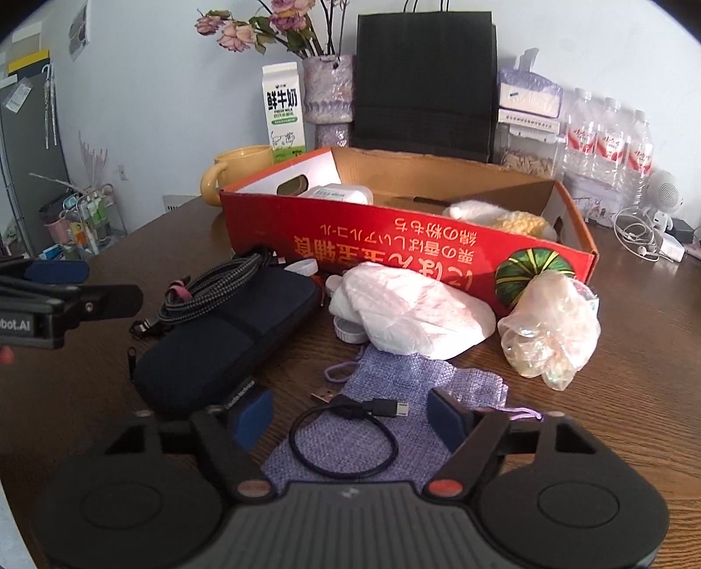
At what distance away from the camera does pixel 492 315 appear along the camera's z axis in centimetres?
22.0

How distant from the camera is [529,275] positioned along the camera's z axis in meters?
0.20

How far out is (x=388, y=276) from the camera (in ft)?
0.76

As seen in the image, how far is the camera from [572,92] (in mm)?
381

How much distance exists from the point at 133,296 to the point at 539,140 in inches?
21.43

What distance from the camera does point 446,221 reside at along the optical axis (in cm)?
20.6

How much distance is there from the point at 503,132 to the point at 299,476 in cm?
53.9

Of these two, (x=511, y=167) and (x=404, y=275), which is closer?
(x=404, y=275)

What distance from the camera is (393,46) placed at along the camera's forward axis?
420 millimetres

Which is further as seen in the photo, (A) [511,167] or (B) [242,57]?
(B) [242,57]

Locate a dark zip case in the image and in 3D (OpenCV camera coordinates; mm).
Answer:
(224, 333), at (-76, 10, 186)

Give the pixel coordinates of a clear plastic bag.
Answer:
(552, 328)

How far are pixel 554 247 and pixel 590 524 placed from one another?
189mm

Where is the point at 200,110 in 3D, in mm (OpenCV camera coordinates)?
(-482, -658, 808)

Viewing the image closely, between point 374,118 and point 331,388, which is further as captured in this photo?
point 374,118

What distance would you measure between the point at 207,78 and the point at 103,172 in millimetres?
1129

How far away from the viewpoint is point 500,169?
0.35m

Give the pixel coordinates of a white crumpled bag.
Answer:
[408, 311]

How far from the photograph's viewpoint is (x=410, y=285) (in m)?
0.23

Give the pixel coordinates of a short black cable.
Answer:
(346,438)

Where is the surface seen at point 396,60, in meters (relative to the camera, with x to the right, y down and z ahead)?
(0.079, -0.446, 0.435)

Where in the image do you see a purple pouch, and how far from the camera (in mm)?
(394, 394), 176 mm

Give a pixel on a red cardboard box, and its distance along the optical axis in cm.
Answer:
[394, 250], 23.9 cm
